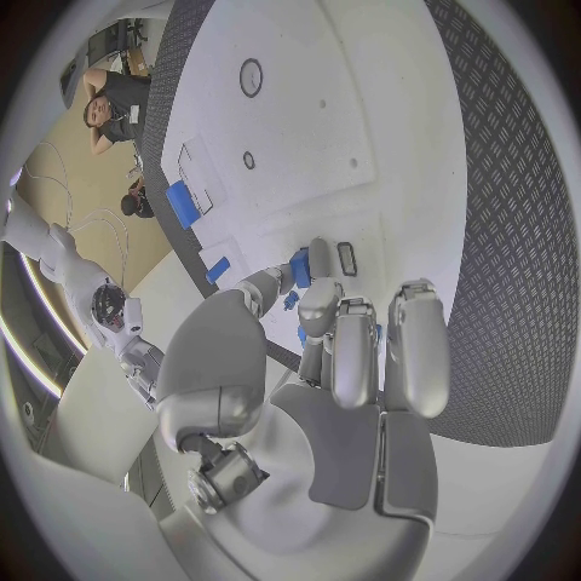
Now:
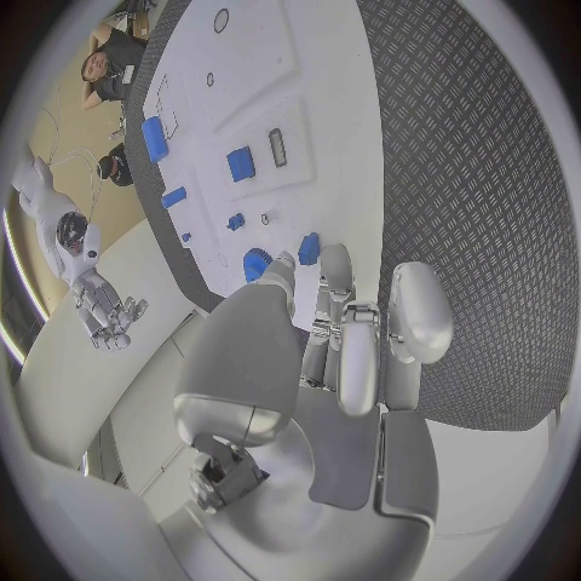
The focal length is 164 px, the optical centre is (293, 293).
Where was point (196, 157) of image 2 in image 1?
[239, 233]
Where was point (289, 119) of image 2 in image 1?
[363, 234]
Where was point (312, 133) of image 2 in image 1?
[387, 251]
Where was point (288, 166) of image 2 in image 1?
[358, 277]
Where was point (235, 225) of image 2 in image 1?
[291, 306]
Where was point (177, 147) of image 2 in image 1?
[212, 215]
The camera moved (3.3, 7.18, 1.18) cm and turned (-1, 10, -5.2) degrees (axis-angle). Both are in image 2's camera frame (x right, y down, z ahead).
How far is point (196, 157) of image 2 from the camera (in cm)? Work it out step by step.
Same point in image 1: (239, 233)
Lens distortion: too large to triangulate
Estimated depth ≈ 16.5 cm
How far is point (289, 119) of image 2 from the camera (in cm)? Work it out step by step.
Same point in image 1: (363, 234)
Lens distortion: too large to triangulate
Estimated depth ≈ 9.3 cm
